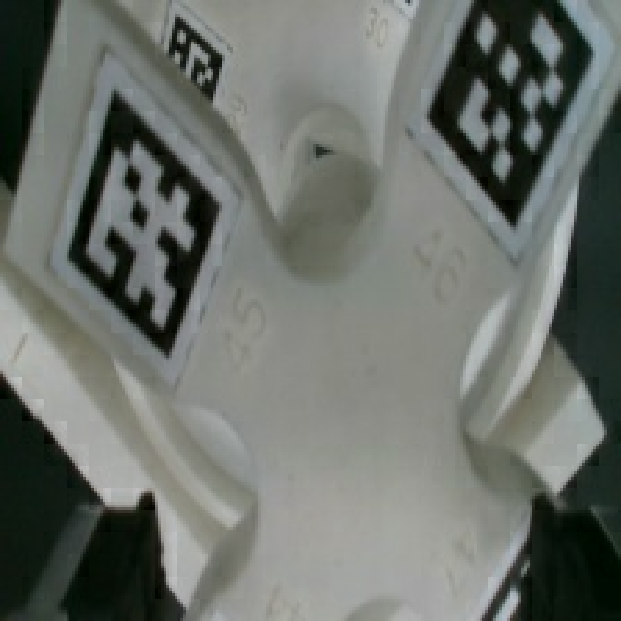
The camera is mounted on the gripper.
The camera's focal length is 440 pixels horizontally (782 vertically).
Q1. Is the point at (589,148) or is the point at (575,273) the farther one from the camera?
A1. the point at (575,273)

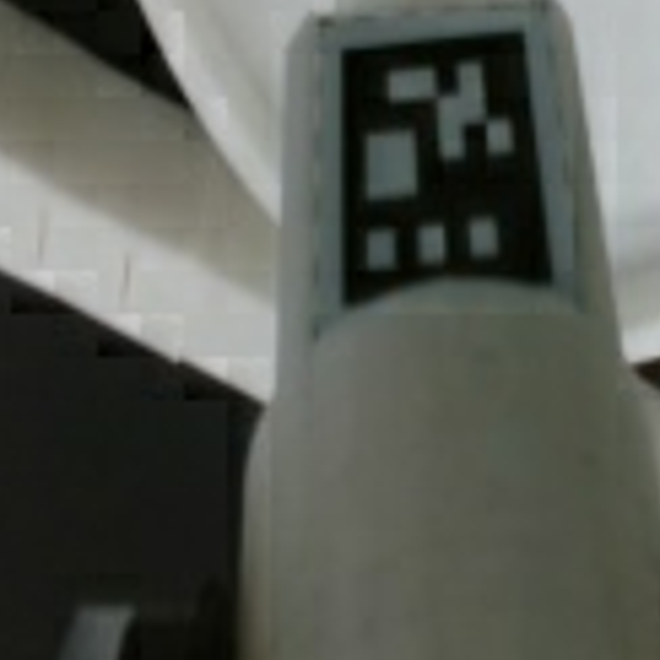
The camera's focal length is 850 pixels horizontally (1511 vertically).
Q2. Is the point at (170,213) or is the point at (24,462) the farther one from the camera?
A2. the point at (24,462)

